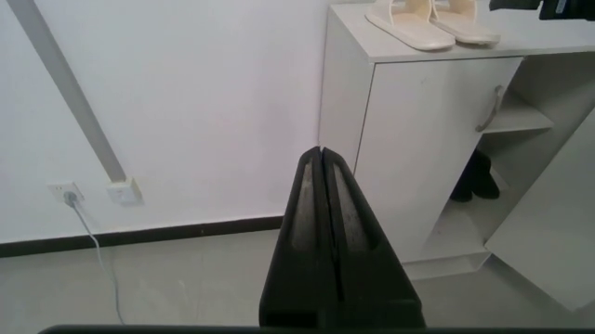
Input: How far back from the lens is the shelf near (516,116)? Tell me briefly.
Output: 0.557 meters or so.
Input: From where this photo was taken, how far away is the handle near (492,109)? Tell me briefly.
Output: Estimated at 0.411 meters.
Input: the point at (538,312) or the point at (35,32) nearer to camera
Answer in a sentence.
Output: The point at (35,32) is closer to the camera.
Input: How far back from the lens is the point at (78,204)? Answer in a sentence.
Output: The point at (78,204) sits about 0.702 meters away.
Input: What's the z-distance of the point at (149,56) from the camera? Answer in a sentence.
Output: Its depth is about 0.517 meters.
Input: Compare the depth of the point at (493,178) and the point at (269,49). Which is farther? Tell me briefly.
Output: Farther: the point at (493,178)
